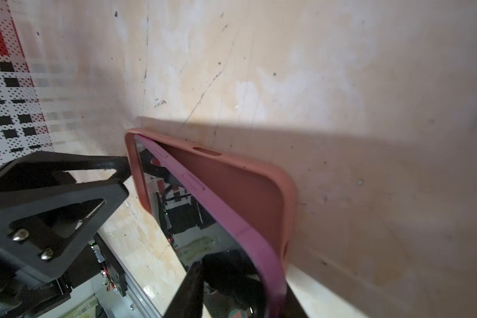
### Is the pink phone case at (267, 256) out of reach for the gripper fingertips if they can only go 0.02 meters in a straight line?
(A) No
(B) Yes
B

### Out of reach or not: with a 0.01 meters straight-line reach from the fingertips, is the purple-edged phone at (210, 236) out of reach?
(A) No
(B) Yes
B

